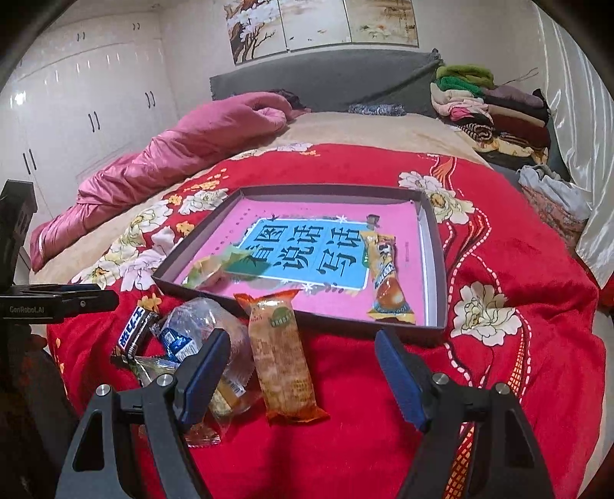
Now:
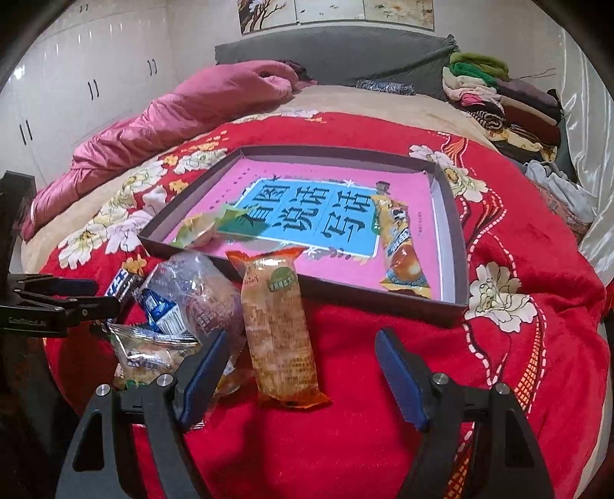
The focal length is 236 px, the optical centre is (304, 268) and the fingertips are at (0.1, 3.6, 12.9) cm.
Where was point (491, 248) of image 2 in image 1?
[473, 270]
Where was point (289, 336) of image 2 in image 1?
[289, 362]
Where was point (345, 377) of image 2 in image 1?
[339, 396]
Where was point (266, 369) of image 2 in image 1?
[272, 390]
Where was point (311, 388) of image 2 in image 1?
[310, 404]
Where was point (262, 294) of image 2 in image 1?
[265, 329]
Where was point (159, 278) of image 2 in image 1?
[177, 318]
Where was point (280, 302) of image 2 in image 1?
[280, 335]
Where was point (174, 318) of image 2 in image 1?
[190, 350]
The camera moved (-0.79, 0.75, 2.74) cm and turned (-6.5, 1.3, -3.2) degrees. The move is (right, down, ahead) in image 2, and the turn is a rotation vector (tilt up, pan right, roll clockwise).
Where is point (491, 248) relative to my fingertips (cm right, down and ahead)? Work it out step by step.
Same point in image 1: (473, 270)
Lens distortion: too large to triangulate
Depth by eye ≈ 17.1 cm
Right of the camera ≈ 17.6 cm
Down from the camera ≈ -1.9 cm
From the fingertips = (right, down, depth) − fingertips = (17.6, -1.9, 17.1) − (0.1, 3.6, 12.9) = (17.5, -5.5, 4.2) cm
Is that point where the fingertips would close? no
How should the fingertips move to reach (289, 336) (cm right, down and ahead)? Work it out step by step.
Same point in image 1: (289, 362)
Lens distortion: small
Corrected for the turn = (289, 362) rotated by (6.5, -1.3, 3.2) degrees = (280, 331)
Disparity in x = 280 − 289 = -9 px, too small to triangulate
Depth by eye ≈ 12.3 cm
Right of the camera = (x − centre x) × depth ÷ focal length = (289 − 304) × 12.3 ÷ 236 = -0.8 cm
Down from the camera = (y − centre y) × depth ÷ focal length = (336 − 268) × 12.3 ÷ 236 = 3.5 cm
From the fingertips = (right, down, depth) − fingertips = (-0.8, 3.5, 12.3) − (0.1, 3.6, 12.9) = (-0.9, -0.1, -0.6) cm
Is that point where the fingertips would close? yes
